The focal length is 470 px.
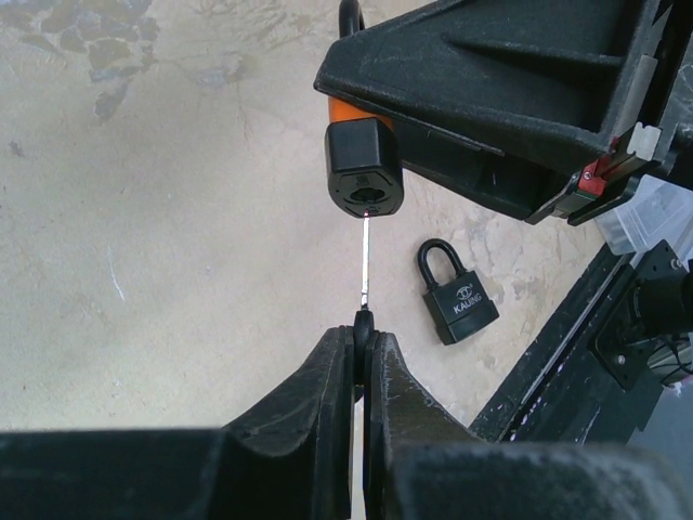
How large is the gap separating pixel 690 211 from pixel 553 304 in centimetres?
25.6

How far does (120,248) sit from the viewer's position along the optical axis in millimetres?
324

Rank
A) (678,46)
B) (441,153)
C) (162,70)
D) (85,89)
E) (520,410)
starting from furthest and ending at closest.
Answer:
(520,410)
(162,70)
(85,89)
(441,153)
(678,46)

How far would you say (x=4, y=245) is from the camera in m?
0.30

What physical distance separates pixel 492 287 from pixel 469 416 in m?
0.12

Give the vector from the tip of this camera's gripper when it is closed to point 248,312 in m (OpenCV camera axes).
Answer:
(-0.076, 0.013, 0.199)

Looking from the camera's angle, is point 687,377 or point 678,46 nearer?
point 678,46

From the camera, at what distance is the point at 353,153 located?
0.450 ft

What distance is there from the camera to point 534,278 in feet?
1.51

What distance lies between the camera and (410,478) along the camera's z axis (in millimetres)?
31

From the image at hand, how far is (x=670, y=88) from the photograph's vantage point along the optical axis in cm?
11.5

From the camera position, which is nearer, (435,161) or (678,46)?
(678,46)

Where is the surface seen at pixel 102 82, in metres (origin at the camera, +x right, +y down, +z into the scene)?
(-0.171, -0.125, 0.344)

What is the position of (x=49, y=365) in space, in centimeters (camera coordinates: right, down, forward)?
(-17.8, 6.4, 29.5)

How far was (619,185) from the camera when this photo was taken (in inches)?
5.12

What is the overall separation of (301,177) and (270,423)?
1.066 feet

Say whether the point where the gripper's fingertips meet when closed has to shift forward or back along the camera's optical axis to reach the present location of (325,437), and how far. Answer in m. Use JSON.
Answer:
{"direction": "back", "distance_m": 0.078}

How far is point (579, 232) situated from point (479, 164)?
0.39m

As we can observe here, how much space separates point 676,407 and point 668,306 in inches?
5.20

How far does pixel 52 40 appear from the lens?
1.106 feet

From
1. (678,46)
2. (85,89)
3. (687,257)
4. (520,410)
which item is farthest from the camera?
(687,257)

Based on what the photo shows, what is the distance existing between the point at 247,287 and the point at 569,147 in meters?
0.28

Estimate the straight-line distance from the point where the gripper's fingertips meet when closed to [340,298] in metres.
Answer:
0.23

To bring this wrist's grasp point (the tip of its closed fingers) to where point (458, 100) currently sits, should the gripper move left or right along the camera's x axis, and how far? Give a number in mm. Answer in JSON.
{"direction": "right", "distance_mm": 25}

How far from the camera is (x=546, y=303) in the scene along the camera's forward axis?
0.46 m

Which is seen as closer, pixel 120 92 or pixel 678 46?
pixel 678 46

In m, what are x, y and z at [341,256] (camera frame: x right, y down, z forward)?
(-0.003, -0.003, 0.385)
